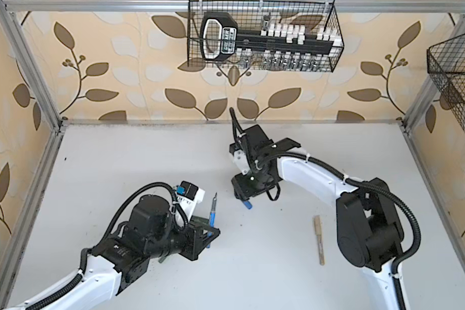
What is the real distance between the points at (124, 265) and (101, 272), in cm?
3.8
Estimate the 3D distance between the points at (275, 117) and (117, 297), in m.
0.847
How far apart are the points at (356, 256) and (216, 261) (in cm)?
40.5
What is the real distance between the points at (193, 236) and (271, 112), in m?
0.649
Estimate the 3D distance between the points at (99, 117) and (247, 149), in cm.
62.9
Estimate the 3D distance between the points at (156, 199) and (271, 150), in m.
0.264
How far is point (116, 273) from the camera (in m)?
0.573
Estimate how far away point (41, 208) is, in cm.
102.7
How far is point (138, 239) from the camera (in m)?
0.641
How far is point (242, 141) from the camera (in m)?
0.851
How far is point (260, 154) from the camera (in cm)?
76.7
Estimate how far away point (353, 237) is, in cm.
58.1
